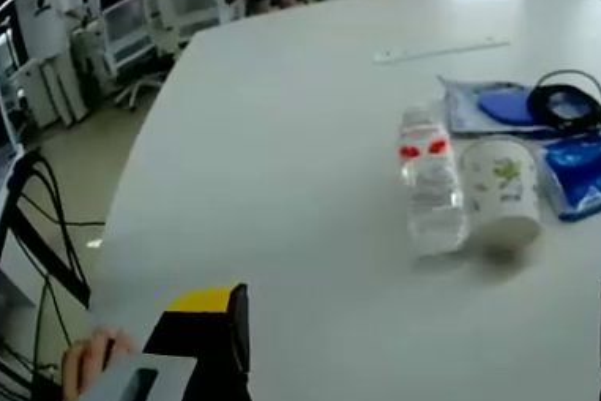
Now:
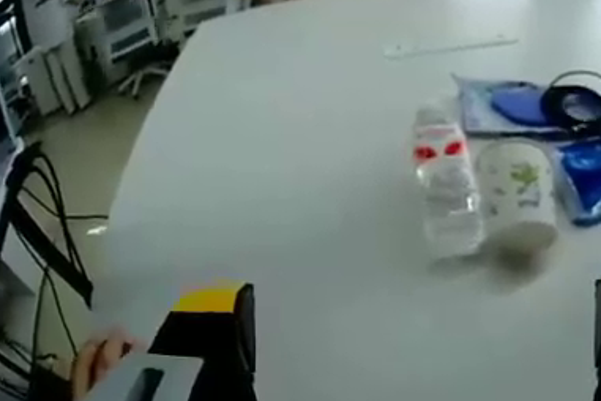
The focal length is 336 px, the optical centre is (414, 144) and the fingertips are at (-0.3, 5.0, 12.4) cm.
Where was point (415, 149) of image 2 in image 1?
[400, 149]
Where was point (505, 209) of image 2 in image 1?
[487, 204]
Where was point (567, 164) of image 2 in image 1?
[551, 161]
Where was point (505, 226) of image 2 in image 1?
[487, 221]
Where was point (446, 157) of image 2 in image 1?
[430, 155]
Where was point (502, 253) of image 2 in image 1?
[487, 250]
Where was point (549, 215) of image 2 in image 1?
[532, 209]
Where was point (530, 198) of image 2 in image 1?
[512, 192]
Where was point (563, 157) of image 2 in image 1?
[548, 153]
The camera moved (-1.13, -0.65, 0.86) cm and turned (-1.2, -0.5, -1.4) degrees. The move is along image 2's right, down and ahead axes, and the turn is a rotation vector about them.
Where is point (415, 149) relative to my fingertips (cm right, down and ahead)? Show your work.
Same point in image 1: (400, 149)
Lens distortion: small
Without the rotation = (400, 149) rotated by (1.2, 0.5, 1.4) degrees = (403, 142)
Disparity in x = 403 - 415 = -12 px
Pixels from centre = 403 - 414 = -11 px
Depth = (focal length · move right - pixels from centre · move ahead) / disparity = (336 · (-1.13) - (-11) · 0.86) / (-12) = (-379.68 - (-9.46)) / (-12) = -370.22 / (-12) = 30.9 cm
Right of the camera = (x - centre x) · depth / focal length = (415 - 414) · 30.9 / 336 = 0.1 cm
Down from the camera = (y - centre y) · depth / focal length = (149 - 144) · 30.9 / 336 = 0.5 cm
Offset = (right, down, depth) - fingertips = (0.1, 0.5, 30.9) - (-0.3, 5.0, 12.4) = (0.4, -4.5, 18.5) cm
Would the fingertips close on that exact spot? no
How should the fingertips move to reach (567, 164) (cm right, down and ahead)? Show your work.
Same point in image 1: (551, 161)
Lens distortion: too large to triangulate
Depth ≈ 30.3 cm
Right of the camera ≈ 14.8 cm
Down from the camera ≈ 2.0 cm
Offset = (right, down, depth) - fingertips = (14.8, 2.0, 30.3) - (-0.3, 5.0, 12.4) = (15.1, -3.0, 17.9) cm
Would the fingertips close on that exact spot? no
